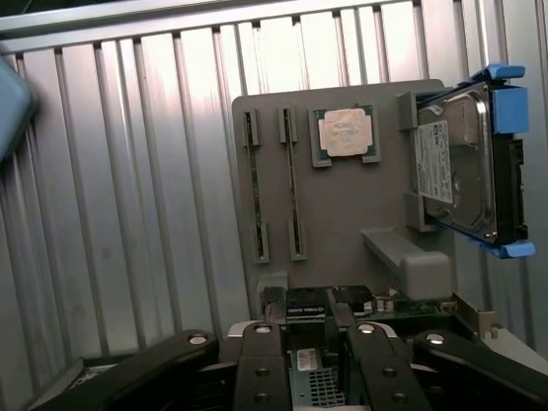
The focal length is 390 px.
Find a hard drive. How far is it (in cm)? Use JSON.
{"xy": [467, 179], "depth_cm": 26.0}
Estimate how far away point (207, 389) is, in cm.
9.7
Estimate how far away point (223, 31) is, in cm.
38.5
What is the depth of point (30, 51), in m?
0.387
